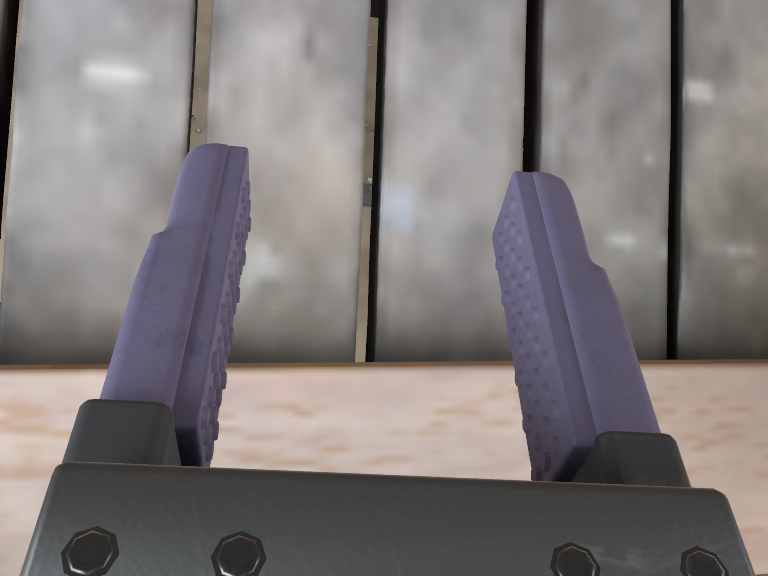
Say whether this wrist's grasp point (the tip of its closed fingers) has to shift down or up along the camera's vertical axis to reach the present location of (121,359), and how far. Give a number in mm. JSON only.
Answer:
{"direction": "down", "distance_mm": 26}

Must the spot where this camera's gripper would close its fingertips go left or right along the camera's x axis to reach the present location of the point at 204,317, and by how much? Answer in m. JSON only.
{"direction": "left", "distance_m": 0.023}

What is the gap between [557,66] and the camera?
29.5 centimetres

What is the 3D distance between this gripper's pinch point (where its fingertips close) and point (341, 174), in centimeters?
14.6

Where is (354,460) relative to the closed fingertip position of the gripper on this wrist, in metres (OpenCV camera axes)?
(-0.009, 0.076, 0.110)

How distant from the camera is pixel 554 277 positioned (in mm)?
108

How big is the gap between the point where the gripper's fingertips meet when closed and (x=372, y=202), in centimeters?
16.2

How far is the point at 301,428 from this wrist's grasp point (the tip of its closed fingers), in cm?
12.7

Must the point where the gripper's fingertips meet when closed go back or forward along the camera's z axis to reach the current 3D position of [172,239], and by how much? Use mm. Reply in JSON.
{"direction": "back", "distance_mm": 26}

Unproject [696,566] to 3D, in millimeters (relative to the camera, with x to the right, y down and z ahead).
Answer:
(30, 27, 68)

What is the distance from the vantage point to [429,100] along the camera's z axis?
28.1cm

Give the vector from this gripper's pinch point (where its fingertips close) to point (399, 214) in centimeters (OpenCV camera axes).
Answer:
(0.7, -1.1, 14.7)

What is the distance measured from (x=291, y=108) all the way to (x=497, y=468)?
15.3 cm

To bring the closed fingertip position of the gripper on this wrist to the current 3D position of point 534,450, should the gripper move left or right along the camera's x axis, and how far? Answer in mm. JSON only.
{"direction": "right", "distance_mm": 23}

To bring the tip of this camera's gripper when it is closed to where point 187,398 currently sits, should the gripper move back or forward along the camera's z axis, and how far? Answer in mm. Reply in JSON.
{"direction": "back", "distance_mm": 43}

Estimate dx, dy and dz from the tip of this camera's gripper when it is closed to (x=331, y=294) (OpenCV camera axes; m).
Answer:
(-0.019, 0.020, 0.139)

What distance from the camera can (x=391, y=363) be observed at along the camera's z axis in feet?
0.851

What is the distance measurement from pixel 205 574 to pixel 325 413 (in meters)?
0.176

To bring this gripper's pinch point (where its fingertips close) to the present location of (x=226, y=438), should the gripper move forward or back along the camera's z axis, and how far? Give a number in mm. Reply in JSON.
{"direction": "forward", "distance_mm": 101}

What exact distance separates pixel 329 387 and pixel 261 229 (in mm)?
67
